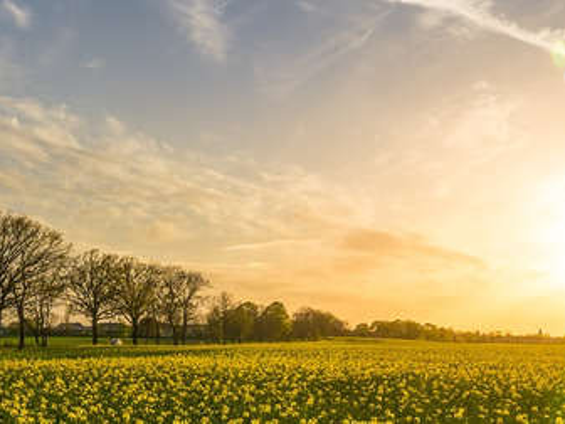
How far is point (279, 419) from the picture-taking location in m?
19.5

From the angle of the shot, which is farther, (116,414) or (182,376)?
(182,376)

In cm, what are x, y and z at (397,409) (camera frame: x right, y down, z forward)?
(225, 383, 2133)

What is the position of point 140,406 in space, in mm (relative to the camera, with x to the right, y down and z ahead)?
(-2719, 3755, 21527)

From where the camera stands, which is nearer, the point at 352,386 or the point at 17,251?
the point at 352,386

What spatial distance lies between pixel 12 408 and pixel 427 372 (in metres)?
14.7

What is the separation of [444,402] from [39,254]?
57974mm

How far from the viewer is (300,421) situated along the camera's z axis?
18.6 m

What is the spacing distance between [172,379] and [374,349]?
51.8m

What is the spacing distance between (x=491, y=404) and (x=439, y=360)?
23097mm

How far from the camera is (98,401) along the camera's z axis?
21884 mm

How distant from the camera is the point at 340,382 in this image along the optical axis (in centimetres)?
2773

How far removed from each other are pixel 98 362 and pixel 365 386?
14.3 metres

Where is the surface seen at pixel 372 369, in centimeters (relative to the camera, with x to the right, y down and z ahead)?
(279, 481, 3371)

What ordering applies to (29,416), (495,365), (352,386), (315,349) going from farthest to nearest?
(315,349) → (495,365) → (352,386) → (29,416)

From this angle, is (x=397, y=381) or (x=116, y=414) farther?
(x=397, y=381)

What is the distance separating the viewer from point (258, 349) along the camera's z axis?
7261 centimetres

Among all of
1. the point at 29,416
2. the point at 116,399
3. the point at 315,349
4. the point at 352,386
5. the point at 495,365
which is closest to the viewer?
the point at 29,416

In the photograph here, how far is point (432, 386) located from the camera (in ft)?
86.6

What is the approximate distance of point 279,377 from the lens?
2890cm

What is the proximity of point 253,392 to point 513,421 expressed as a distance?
5.95 m

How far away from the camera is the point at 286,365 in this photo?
3560cm

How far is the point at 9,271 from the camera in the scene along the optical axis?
76.9 metres
